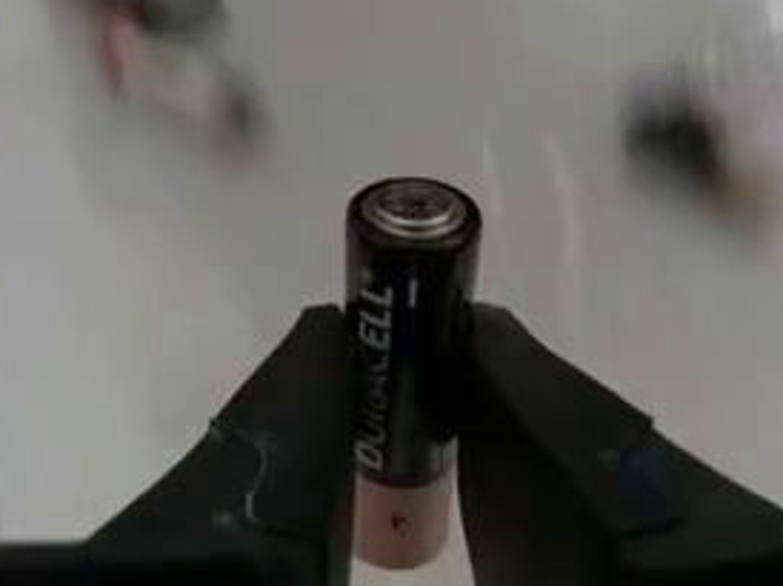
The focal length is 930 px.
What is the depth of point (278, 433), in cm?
7.3
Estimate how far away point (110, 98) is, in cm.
30.5
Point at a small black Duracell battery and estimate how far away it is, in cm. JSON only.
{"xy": [410, 218], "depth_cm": 9.3}
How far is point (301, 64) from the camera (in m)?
0.311
